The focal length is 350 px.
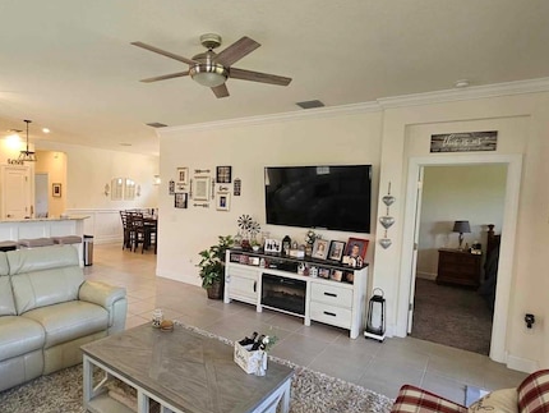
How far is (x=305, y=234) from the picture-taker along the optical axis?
4.84 meters

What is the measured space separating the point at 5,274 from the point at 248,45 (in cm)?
278

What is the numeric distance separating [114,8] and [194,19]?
1.69ft

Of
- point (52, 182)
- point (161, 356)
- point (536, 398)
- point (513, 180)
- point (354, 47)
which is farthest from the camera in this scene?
point (52, 182)

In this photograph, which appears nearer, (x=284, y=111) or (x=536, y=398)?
(x=536, y=398)

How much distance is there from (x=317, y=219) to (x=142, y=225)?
218 inches

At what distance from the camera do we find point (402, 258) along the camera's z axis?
4.16m

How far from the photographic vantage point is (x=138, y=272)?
6297mm

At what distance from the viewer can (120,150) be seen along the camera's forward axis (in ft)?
30.3

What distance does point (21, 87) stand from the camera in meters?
3.68

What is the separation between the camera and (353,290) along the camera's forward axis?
405 centimetres

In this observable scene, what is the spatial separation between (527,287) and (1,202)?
366 inches

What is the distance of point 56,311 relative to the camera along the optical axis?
2.70 m

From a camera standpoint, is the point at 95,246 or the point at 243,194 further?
the point at 95,246

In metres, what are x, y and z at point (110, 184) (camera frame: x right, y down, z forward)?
(-4.68, -0.61, 9.32)

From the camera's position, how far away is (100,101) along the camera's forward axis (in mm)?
4246

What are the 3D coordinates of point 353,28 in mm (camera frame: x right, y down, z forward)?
(504, -1194, 2532)

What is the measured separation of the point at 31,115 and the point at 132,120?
5.20 feet

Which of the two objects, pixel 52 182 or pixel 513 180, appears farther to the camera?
pixel 52 182

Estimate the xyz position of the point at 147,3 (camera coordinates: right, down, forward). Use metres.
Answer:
(-0.79, -1.25, 2.11)

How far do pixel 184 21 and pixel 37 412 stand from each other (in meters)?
2.83

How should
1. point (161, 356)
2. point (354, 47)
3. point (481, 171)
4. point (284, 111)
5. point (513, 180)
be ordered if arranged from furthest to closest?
1. point (481, 171)
2. point (284, 111)
3. point (513, 180)
4. point (354, 47)
5. point (161, 356)

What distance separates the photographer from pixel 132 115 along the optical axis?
16.5 feet
